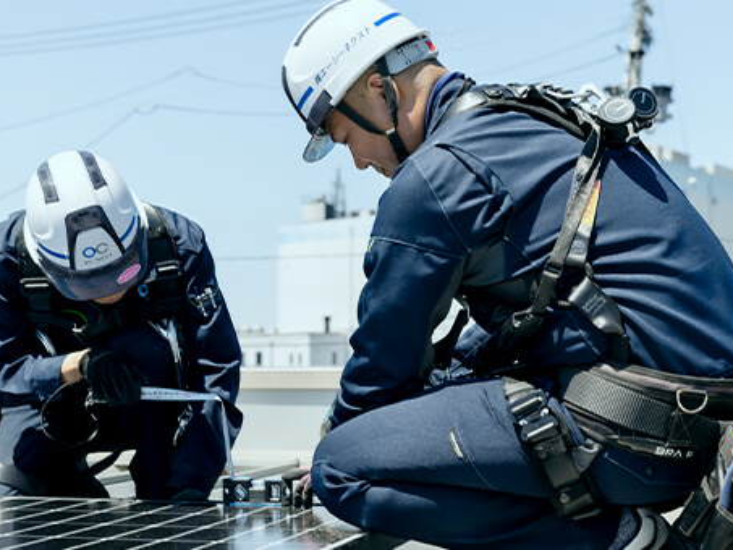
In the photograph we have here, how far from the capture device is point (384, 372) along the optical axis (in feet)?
8.49

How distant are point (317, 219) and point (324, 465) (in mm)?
43094

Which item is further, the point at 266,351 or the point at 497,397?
the point at 266,351

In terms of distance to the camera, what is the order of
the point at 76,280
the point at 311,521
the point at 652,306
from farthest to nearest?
the point at 76,280 → the point at 311,521 → the point at 652,306

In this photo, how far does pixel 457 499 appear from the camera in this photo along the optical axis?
8.29 ft

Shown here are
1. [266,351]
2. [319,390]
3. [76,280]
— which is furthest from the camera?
[266,351]

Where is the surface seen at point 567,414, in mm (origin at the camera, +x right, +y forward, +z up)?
(445, 2400, -310)

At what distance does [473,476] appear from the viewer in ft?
8.08

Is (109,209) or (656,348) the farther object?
(109,209)

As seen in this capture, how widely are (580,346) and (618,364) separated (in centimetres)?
9

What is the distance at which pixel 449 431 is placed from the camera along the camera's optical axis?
97.8 inches

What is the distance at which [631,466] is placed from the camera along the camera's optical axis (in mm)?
2365

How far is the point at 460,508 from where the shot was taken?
2.52 meters

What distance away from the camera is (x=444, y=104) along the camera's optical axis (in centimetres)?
277

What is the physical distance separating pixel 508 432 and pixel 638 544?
0.37m

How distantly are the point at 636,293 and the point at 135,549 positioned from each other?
4.16ft

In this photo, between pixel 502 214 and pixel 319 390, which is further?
pixel 319 390

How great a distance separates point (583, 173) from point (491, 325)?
1.46 ft

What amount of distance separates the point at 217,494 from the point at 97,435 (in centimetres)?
97

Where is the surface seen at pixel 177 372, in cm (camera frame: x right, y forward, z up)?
(-69, 395, -36)

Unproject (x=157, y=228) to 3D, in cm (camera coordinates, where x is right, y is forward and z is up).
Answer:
(-76, 393, 17)

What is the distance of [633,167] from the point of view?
2.49 meters

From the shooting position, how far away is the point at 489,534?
8.29ft
